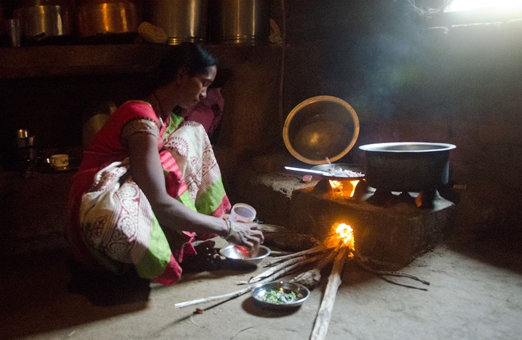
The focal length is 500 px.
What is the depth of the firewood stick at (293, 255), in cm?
292.0
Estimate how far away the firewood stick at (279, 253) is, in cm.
303.5
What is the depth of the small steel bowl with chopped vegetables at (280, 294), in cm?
237.5
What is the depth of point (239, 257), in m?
2.87
